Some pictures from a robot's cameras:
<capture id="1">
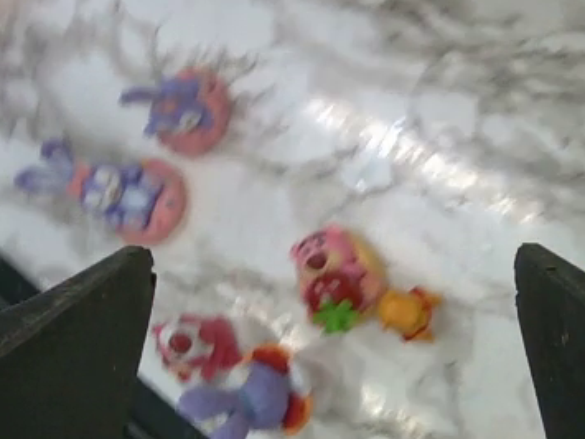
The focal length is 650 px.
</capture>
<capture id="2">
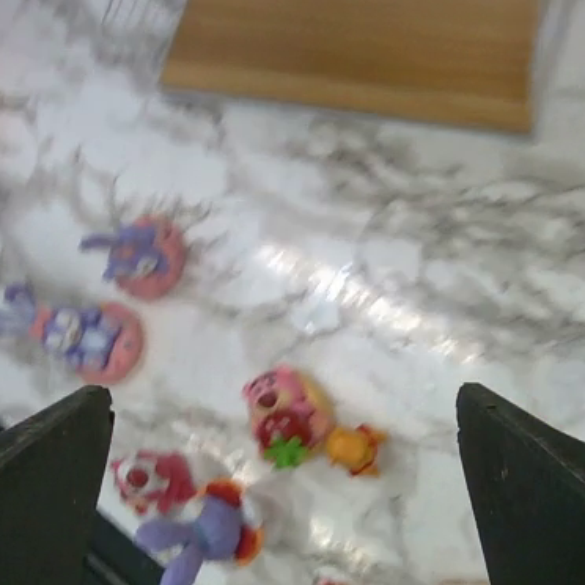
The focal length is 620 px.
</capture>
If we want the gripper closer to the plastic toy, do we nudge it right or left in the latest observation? left
